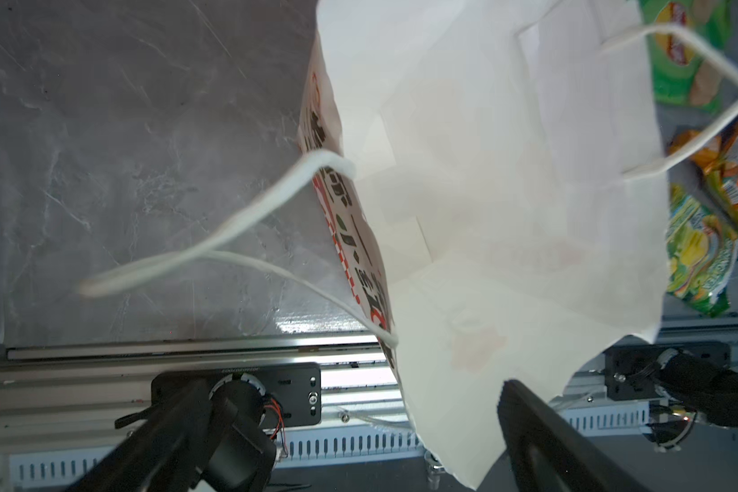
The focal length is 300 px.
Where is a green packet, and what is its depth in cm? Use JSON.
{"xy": [704, 244], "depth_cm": 41.4}
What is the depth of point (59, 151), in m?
0.344
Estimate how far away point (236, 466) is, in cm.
24.2
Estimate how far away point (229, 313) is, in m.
0.371
